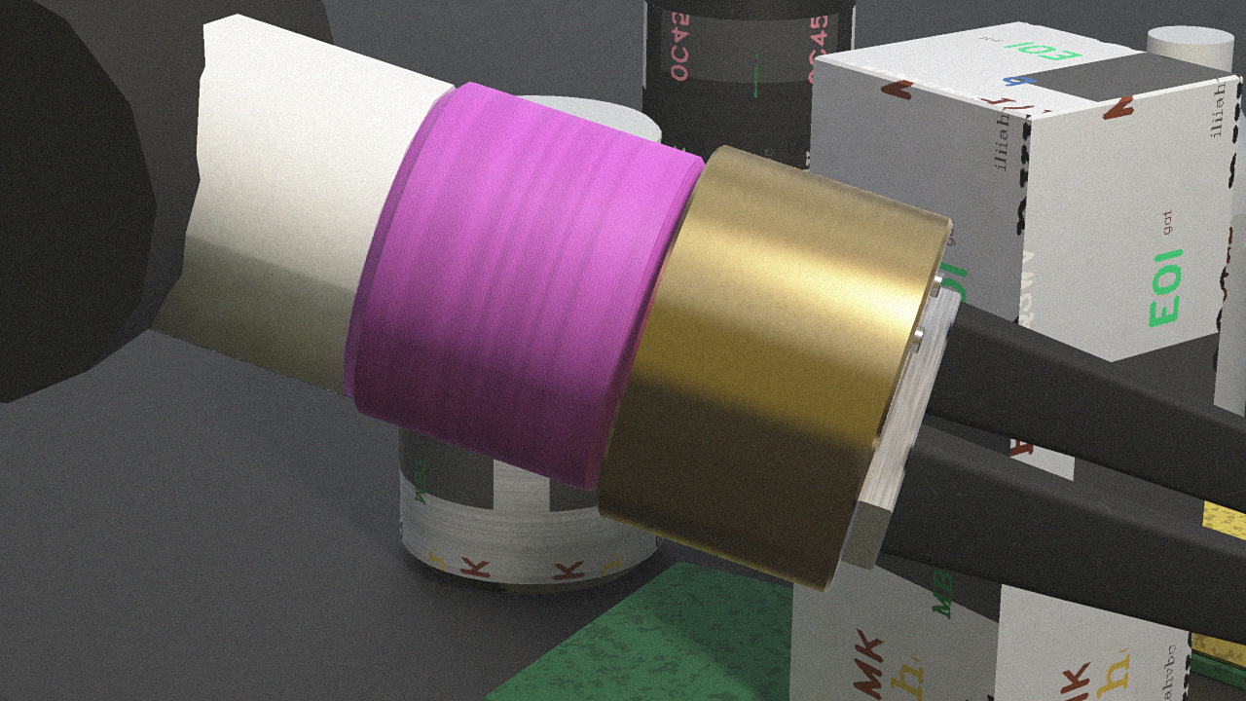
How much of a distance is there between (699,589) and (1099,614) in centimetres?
15.4

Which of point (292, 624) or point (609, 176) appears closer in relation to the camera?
point (609, 176)

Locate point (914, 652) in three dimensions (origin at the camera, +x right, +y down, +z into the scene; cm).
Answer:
(7.0, 7.3, 66.2)

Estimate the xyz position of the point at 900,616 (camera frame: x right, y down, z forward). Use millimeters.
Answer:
(67, 64, 663)

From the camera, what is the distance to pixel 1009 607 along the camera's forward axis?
0.637 meters

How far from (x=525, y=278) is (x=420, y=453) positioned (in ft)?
1.245

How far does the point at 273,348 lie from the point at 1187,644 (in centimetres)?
28.2

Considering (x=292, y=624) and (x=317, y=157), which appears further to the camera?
(x=292, y=624)

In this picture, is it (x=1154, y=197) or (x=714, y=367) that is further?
(x=1154, y=197)

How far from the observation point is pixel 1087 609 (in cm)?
65.5

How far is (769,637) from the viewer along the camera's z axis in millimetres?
752

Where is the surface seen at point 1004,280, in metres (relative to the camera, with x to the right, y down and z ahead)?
(0.085, -0.015, 0.613)

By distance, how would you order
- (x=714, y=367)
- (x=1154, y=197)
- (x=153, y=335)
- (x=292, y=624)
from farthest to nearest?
(x=153, y=335) > (x=292, y=624) > (x=1154, y=197) > (x=714, y=367)

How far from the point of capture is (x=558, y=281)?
48.2 cm

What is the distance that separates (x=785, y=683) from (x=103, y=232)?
0.983ft

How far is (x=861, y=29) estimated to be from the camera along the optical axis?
1.641 meters

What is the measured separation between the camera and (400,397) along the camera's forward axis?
19.61 inches

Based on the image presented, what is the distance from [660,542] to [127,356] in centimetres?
28.0

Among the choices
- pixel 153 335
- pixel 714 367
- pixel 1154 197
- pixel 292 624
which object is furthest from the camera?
pixel 153 335

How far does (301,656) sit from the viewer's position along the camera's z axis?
81.5cm

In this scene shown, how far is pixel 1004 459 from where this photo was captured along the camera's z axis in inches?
18.52

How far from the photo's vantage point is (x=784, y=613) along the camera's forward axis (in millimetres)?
767

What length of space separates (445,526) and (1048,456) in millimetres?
273
